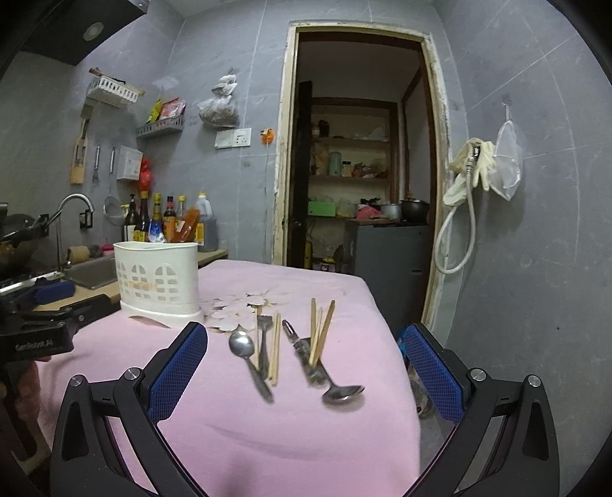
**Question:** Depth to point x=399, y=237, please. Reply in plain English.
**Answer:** Seen from the camera, point x=399, y=237 lies at a depth of 1.3 m.

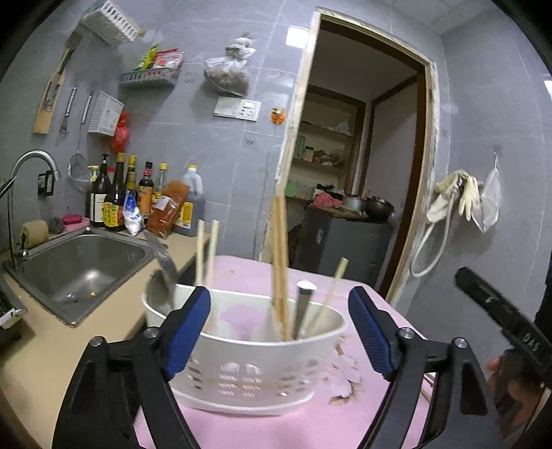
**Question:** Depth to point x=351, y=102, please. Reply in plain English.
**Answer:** Seen from the camera, point x=351, y=102 lies at a depth of 1.8 m.

